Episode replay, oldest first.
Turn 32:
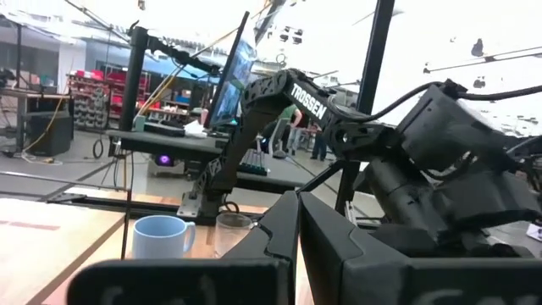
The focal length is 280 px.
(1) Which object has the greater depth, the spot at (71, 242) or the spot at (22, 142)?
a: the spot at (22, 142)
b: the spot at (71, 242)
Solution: a
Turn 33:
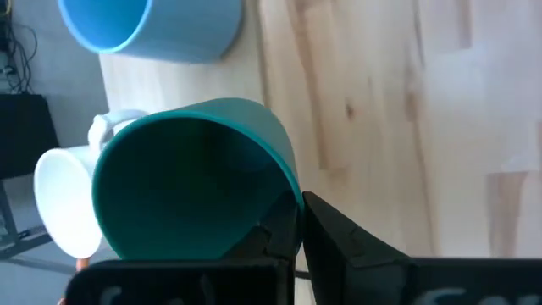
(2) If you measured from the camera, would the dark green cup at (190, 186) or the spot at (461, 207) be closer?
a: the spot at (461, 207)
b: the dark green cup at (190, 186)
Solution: b
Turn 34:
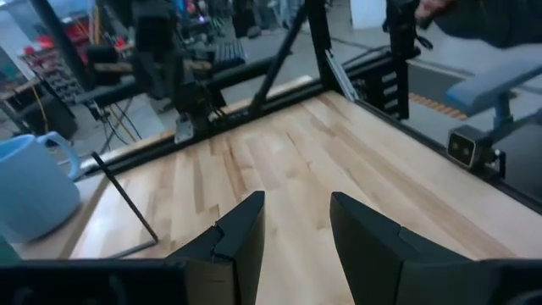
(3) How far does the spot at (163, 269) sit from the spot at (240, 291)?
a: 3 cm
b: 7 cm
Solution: a
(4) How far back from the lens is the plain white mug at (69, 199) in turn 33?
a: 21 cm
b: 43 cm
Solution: a
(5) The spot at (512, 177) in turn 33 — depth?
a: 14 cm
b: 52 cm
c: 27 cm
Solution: c
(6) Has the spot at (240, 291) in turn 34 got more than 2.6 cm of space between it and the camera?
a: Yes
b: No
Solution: a
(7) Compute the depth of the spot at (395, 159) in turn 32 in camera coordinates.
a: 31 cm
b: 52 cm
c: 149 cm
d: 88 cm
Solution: a
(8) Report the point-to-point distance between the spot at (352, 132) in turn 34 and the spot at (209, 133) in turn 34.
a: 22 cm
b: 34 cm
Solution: b
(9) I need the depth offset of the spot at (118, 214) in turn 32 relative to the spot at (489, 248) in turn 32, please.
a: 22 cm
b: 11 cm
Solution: b
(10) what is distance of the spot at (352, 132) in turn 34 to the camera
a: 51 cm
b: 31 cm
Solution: a
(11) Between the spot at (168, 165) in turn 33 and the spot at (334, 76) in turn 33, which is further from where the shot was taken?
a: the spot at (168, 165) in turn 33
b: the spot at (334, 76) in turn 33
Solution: b
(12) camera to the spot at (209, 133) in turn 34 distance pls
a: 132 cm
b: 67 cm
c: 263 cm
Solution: b
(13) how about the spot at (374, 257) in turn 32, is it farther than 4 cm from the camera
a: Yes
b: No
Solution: a
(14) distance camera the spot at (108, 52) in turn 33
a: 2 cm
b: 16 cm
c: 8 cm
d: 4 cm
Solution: b
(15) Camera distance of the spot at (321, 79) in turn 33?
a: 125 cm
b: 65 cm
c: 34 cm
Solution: c
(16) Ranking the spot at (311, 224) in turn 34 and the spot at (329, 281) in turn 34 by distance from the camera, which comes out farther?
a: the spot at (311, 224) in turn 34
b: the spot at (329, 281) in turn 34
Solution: a
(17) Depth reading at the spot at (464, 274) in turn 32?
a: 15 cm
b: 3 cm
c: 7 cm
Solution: b
